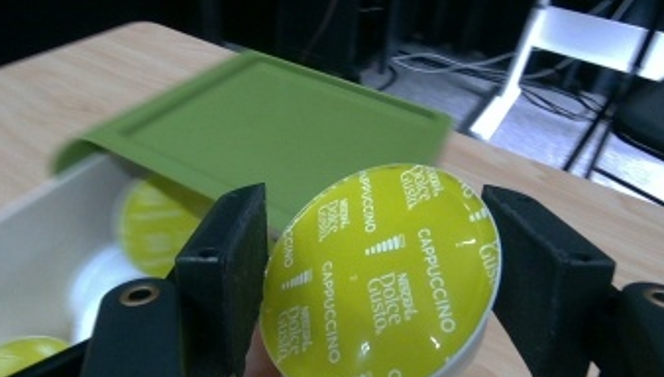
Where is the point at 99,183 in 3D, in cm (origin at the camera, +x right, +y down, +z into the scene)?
(-11.0, -0.2, 20.1)

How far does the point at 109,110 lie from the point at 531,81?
81.44 inches

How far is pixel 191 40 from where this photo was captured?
58.1 centimetres

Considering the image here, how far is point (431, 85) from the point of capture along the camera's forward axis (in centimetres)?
199.2

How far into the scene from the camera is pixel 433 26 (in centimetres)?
219.2

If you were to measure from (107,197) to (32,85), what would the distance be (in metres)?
0.353

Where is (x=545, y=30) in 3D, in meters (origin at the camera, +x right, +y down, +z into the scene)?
(0.868, -0.643, 1.751)

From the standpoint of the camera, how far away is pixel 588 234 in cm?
35.5

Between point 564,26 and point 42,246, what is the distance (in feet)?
6.537

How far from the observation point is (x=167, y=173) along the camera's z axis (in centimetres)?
17.4

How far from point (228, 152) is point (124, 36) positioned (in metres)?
0.487

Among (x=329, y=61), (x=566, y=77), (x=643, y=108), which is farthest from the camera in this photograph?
(x=566, y=77)

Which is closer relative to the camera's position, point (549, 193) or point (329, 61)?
point (549, 193)

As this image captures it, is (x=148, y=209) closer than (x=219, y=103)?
Yes

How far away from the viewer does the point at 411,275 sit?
0.251 ft

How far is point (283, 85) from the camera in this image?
0.813 feet

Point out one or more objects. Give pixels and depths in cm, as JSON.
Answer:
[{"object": "green lid", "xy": [277, 136], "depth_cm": 20.8}]

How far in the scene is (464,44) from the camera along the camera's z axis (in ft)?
6.991
